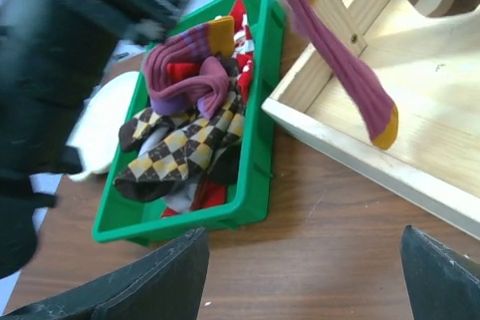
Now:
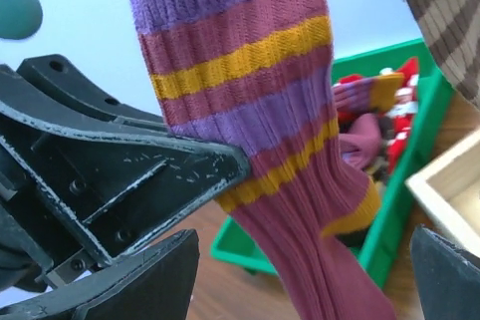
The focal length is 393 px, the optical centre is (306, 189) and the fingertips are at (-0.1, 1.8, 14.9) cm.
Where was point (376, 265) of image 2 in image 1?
[255, 185]
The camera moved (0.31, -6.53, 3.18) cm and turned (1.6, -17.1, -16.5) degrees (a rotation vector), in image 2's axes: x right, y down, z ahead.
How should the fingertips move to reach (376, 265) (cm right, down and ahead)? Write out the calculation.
Same point in image 1: (255, 185)
Lens distortion: small
With the camera's turn undone = (255, 185) rotated by (-1.6, 17.1, 16.5) degrees = (373, 198)
Shift in y = 198 - 265 = -67 px
Pixels from centre = 198 - 189 = 9 px
Depth = (focal length * move down - pixels from centre * move ahead) / shift = (393 * (-6.53) - 9 * 3.18) / (-67) = (-2566.29 - 28.62) / (-67) = -2594.91 / (-67) = 38.7 cm
Right of the camera = (x - centre x) * depth / focal length = (376 - 306) * 38.7 / 393 = 6.9 cm
Down from the camera = (y - centre y) * depth / focal length = (265 - 189) * 38.7 / 393 = 7.5 cm
From the fingertips = (right, down, depth) - fingertips = (6.9, 7.5, 38.7) - (-0.1, 1.8, 14.9) = (7.0, 5.7, 23.8) cm
Would closing now pinch that exact spot? no
